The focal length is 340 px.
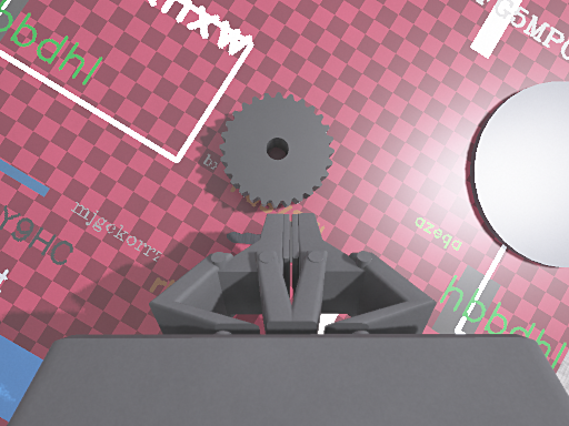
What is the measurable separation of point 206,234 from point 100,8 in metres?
0.128

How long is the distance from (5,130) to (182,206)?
9.5cm

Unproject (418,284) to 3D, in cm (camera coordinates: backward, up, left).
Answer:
(-17.8, -3.8, -7.0)

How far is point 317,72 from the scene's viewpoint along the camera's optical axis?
17.9cm

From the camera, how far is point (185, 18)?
0.176 meters

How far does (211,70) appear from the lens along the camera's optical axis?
0.176 meters

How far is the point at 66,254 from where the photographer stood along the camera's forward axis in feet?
0.553

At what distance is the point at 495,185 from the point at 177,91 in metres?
0.172

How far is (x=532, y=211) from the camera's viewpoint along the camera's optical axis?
17.9cm

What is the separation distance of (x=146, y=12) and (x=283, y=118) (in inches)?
3.71

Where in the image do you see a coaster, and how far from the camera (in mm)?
(526, 173), 179 mm

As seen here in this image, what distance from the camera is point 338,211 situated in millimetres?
177

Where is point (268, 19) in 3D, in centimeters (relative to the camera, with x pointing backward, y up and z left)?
(-17.9, 10.2, 0.8)

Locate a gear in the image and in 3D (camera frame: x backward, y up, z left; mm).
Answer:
[281, 133], at (-157, 37, 1)

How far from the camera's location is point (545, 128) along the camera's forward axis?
18.1cm

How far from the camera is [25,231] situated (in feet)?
0.551
